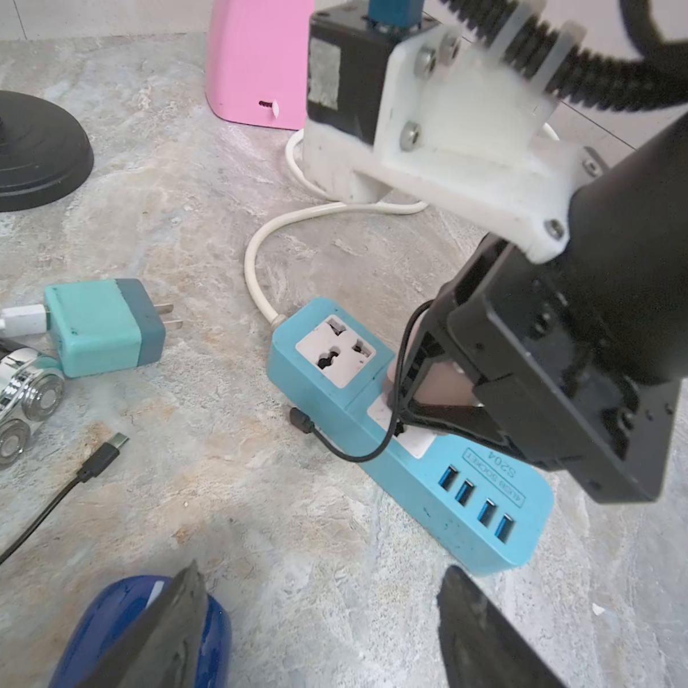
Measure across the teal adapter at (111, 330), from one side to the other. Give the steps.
True size ≈ 4.5 cm
Opposite edges: (104, 280), (118, 369)
Apparent size = sqrt((118 - 104)^2 + (369 - 280)^2) = 90 px
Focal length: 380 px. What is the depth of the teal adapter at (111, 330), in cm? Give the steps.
Depth = focal length * true size / apparent size = 380 * 4.5 / 90 = 19.0 cm
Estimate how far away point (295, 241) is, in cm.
30.2
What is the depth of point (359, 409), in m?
0.201
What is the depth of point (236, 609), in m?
0.166
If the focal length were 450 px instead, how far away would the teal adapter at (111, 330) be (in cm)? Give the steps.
Depth = focal length * true size / apparent size = 450 * 4.5 / 90 = 22.5 cm
